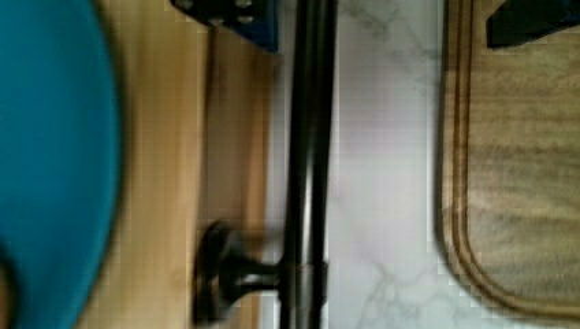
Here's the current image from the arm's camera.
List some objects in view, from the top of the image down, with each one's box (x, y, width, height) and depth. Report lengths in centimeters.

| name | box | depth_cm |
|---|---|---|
| blue plate | [0, 0, 120, 329] | 17.6 |
| wooden cutting board | [440, 0, 140, 326] | 26.0 |
| black metal rail | [193, 0, 145, 329] | 20.0 |

